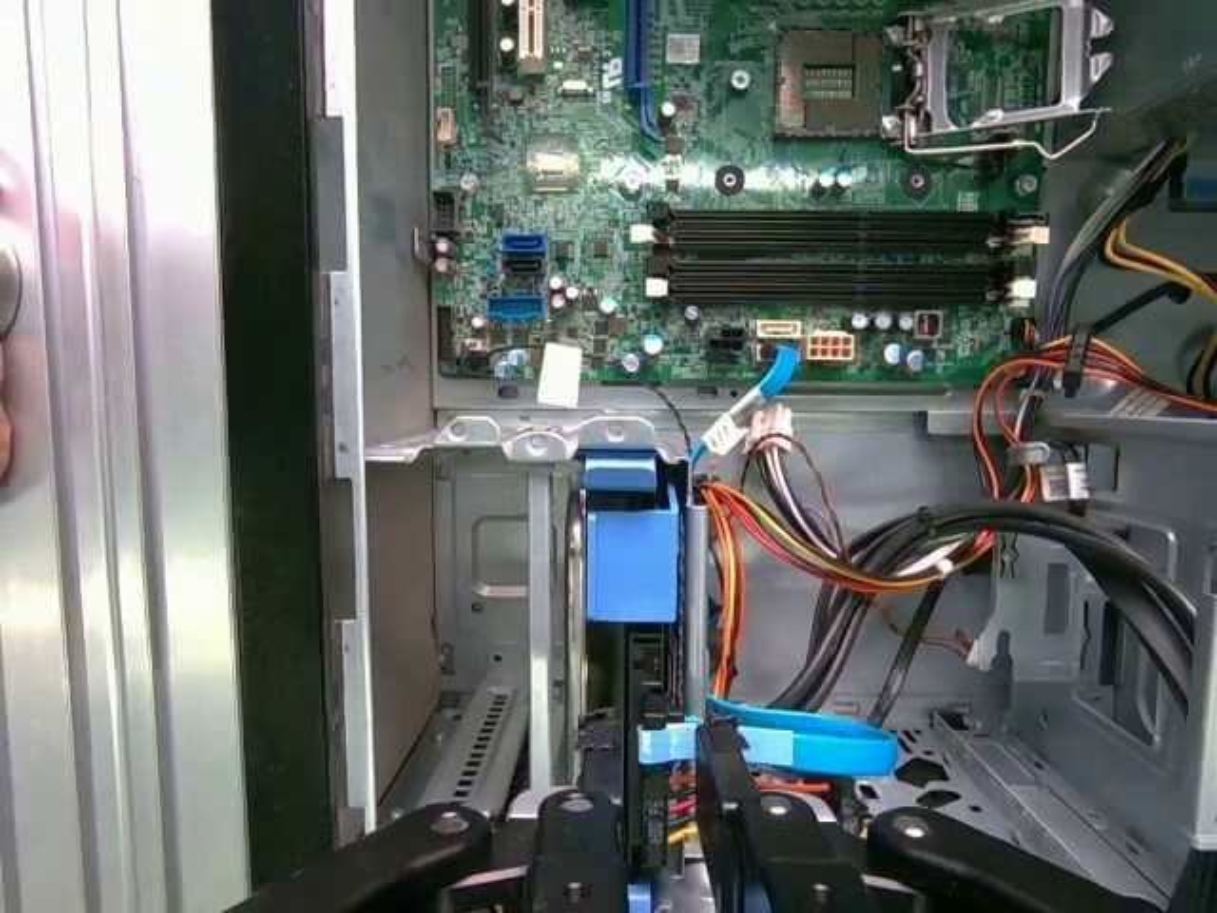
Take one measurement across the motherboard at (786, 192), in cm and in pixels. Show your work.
True size ≈ 24.3 cm
Edge pixels: (432, 192), (1039, 192)
Apparent size = 1039 − 432 = 607 px
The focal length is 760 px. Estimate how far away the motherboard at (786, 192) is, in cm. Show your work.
Depth = focal length × true size / apparent size = 760 × 24.3 / 607 = 30.4 cm
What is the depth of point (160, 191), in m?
0.324
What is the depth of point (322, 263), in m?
0.159
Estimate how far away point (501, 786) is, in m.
0.242
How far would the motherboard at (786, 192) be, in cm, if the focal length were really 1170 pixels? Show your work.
Depth = focal length × true size / apparent size = 1170 × 24.3 / 607 = 46.8 cm
